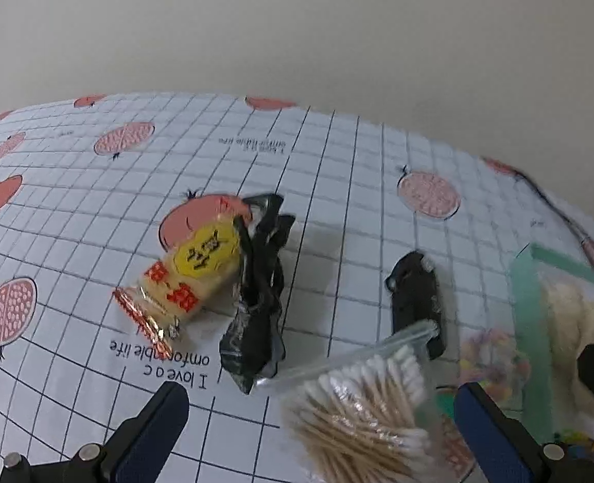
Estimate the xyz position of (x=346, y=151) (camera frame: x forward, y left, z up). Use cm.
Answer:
(30.3, -4.8, 9.1)

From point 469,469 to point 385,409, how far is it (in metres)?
0.086

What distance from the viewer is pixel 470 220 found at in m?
0.263

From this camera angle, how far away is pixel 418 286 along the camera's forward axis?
17.6 centimetres

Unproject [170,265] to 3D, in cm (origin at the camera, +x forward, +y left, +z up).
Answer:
(17.3, 7.4, -1.2)

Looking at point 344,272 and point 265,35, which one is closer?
point 344,272

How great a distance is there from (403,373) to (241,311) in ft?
0.283

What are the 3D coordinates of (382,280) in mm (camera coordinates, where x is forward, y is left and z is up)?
(210, -58, -26)

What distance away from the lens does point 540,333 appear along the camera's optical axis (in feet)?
0.537

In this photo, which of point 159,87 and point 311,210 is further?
point 159,87

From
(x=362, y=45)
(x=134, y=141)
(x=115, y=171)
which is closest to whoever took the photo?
(x=115, y=171)

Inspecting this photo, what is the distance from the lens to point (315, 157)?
0.291 m

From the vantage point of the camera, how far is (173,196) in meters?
0.245

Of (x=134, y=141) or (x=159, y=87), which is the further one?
(x=159, y=87)

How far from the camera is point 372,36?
0.341 m

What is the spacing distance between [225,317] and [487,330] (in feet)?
0.597

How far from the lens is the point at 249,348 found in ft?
0.478

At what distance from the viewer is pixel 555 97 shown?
0.989 feet

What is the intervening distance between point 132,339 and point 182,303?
0.045 meters

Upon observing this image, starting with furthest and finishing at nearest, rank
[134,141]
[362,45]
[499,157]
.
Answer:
[499,157]
[362,45]
[134,141]

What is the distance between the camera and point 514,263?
8.85 inches

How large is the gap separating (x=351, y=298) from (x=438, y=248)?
9.2cm

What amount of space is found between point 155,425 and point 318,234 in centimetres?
17.6
